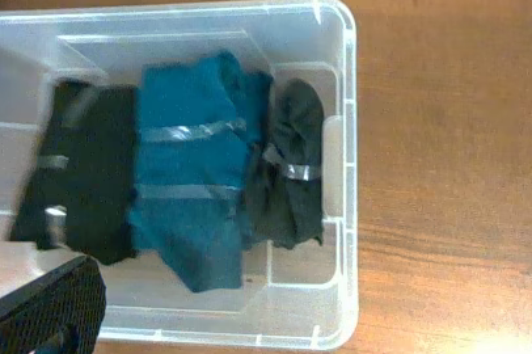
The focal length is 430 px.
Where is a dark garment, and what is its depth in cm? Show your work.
Pixel: (80, 180)
Edges: (71, 248), (107, 88)
Apparent size = √((107 - 71)² + (248 - 88)²) = 164 px
Actual size ≈ 17.0 cm
Depth = focal length × actual size / apparent size = 430 × 17.0 / 164 = 44.6 cm
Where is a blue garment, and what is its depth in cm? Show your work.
Pixel: (188, 219)
Edges: (182, 281), (208, 58)
Apparent size = √((208 - 182)² + (281 - 58)²) = 225 px
Actual size ≈ 21.5 cm
Depth = focal length × actual size / apparent size = 430 × 21.5 / 225 = 41.1 cm
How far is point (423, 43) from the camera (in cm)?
48.5
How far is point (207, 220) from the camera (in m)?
0.413
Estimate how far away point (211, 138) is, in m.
0.418
